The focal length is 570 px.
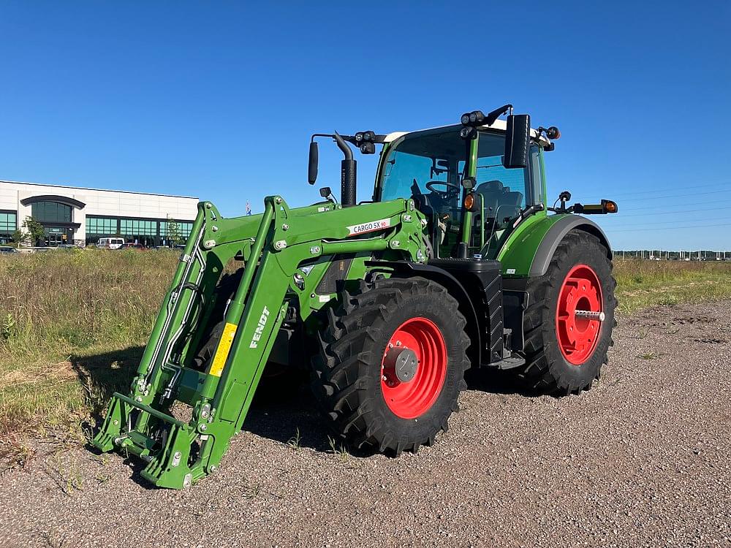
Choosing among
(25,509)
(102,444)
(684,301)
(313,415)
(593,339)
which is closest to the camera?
(25,509)

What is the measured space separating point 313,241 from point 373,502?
1.68 m

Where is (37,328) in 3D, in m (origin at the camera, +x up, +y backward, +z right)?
(-0.71, -7.40, -4.29)

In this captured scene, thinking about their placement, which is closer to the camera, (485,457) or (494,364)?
(485,457)

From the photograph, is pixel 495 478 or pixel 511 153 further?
pixel 511 153

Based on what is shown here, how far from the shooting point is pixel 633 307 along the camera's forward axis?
11.6 metres

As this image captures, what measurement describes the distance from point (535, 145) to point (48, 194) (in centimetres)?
6228

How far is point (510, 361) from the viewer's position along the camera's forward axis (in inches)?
196

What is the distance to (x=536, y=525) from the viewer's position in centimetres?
288

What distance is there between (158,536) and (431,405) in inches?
77.2

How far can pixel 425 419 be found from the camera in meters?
3.89

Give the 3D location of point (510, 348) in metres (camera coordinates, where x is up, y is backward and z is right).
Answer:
(-0.67, -5.10, 1.31)

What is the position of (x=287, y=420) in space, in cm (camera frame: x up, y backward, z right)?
(-116, -449, -62)

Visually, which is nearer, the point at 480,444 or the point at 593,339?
the point at 480,444

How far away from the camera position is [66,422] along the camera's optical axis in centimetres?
427

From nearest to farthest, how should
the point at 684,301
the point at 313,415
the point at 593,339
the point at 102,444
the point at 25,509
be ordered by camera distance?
the point at 25,509 < the point at 102,444 < the point at 313,415 < the point at 593,339 < the point at 684,301

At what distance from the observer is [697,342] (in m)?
7.82

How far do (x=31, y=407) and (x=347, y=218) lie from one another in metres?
2.96

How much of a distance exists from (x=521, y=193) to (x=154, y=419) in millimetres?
3957

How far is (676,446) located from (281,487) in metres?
2.79

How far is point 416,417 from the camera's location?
3.88 meters

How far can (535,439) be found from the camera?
412 cm

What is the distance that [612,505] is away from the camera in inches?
123
